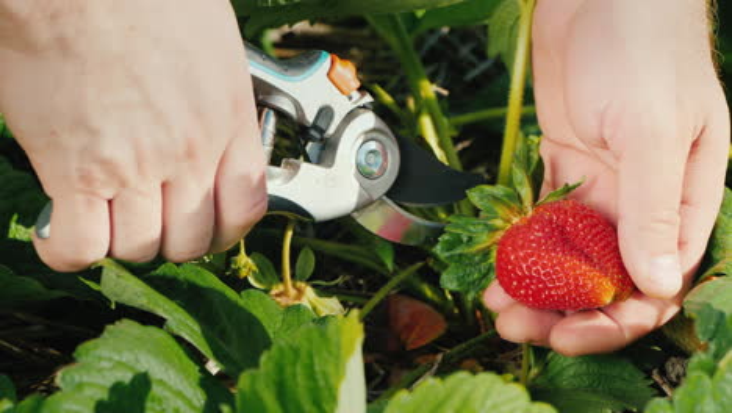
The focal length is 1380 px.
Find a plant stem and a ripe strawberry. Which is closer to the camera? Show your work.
Plant stem: pixel (424, 96), depth ≈ 61.0 cm
Ripe strawberry: pixel (534, 244), depth ≈ 46.3 cm
Depths: 46.3 < 61.0
Closer to the camera: ripe strawberry
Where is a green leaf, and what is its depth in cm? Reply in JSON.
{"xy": [194, 312], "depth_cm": 45.5}
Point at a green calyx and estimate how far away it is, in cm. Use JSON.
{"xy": [493, 221], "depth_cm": 48.4}
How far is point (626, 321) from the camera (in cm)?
47.2
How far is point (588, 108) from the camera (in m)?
0.489
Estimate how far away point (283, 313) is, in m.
0.458
